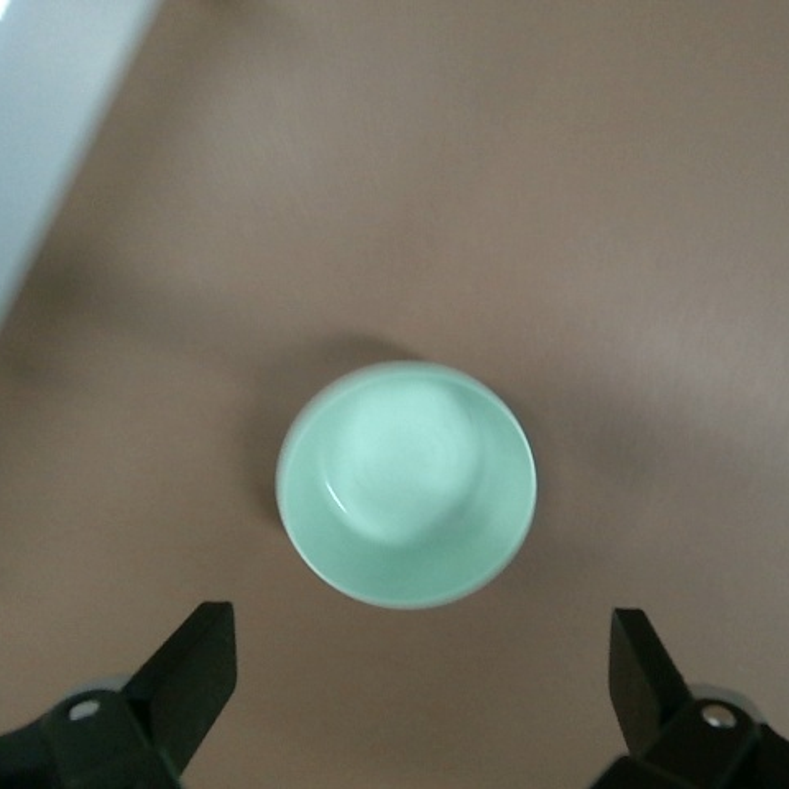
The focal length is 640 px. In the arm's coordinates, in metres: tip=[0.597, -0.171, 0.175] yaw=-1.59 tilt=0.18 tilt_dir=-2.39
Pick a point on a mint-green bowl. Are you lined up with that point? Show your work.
Mint-green bowl: at (405, 472)
Spot straight below the gripper: (401, 449)
Offset right in the picture ≈ 0.001 m
Offset up in the picture ≈ -0.013 m
Picture right, in the arm's axes = (cos(yaw), sin(yaw)) = (cos(-1.59), sin(-1.59)) = (-0.019, -1.000)
Picture up, in the arm's axes = (-sin(yaw), cos(yaw)) = (1.000, -0.019)
Move = offset right × picture right + offset up × picture up = 0.001 × (-0.019, -1.000) + (-0.013) × (1.000, -0.019) = (-0.013, -0.001) m
New position = tip + move = (0.597, -0.171) + (-0.013, -0.001) = (0.584, -0.172) m
Distance to move = √((-0.013)² + (-0.001)²) = 0.013 m
Lined up (within 0.02 m)? 0.013 < 0.02, so yes
